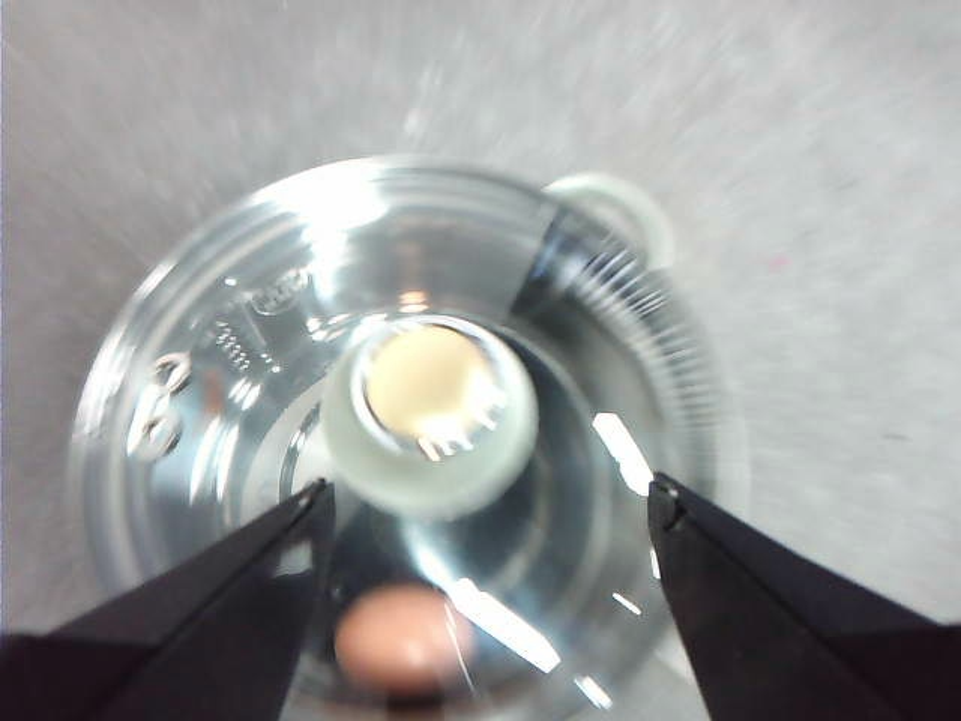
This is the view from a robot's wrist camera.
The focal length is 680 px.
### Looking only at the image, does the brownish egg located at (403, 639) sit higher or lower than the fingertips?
lower

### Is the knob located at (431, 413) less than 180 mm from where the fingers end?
yes

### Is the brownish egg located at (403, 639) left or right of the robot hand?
left

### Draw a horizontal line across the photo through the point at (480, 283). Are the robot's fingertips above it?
no

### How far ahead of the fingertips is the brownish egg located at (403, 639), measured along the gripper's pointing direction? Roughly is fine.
about 11 cm

